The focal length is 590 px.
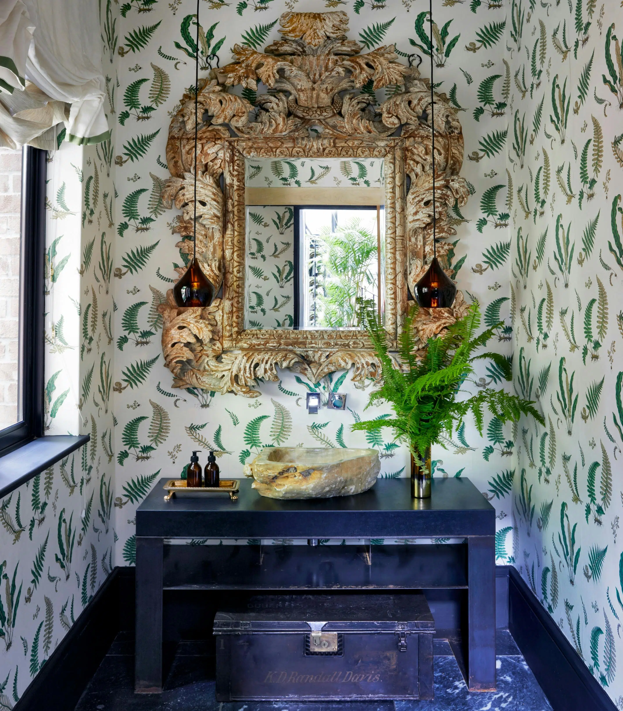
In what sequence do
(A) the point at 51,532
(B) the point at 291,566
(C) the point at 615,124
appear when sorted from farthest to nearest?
(B) the point at 291,566 → (A) the point at 51,532 → (C) the point at 615,124

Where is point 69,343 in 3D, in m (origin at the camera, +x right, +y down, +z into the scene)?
(-0.84, -0.04, 2.06)

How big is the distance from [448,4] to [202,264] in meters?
1.47

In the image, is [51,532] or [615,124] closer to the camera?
[615,124]

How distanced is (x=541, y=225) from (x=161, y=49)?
5.51ft

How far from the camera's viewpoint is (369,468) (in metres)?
2.16

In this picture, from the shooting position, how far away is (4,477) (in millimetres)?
1570

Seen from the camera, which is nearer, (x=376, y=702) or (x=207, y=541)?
(x=376, y=702)

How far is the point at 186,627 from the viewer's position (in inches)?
93.6

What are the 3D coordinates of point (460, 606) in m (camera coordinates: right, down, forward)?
(0.61, 1.02, 2.42)

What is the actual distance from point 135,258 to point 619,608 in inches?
81.3

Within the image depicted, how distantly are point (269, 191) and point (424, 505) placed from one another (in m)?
1.35

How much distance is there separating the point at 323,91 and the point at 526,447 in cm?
162

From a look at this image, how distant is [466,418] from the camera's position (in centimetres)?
247

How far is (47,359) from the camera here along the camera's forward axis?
205 centimetres

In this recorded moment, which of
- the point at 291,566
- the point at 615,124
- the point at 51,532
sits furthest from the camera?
the point at 291,566

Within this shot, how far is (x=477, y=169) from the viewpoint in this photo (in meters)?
2.46

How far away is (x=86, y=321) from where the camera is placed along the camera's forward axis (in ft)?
7.02

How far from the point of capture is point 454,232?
240cm

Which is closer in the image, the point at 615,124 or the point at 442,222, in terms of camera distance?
the point at 615,124

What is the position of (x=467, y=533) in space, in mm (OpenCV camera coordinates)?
(531, 605, 2020)

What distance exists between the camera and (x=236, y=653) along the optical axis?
1943 millimetres

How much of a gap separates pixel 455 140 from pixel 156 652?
2.19 metres
